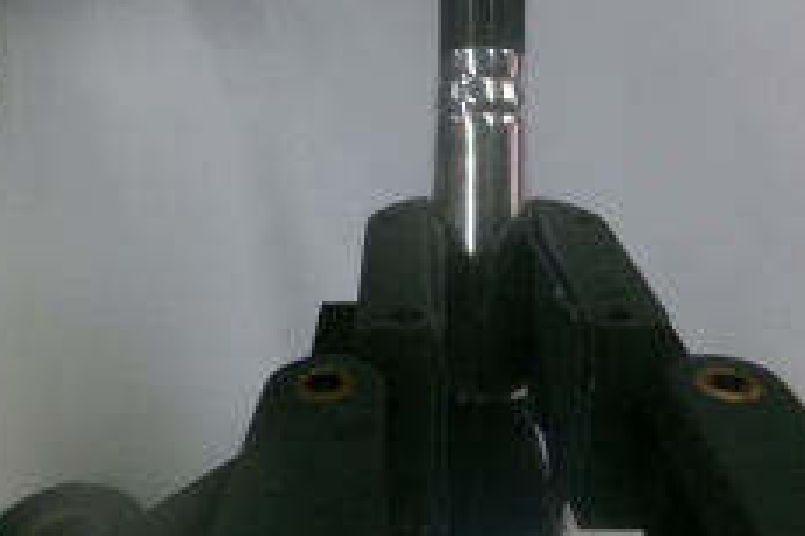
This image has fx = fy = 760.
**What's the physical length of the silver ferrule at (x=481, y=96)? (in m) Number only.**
0.023

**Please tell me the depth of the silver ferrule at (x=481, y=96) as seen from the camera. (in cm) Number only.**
8.6

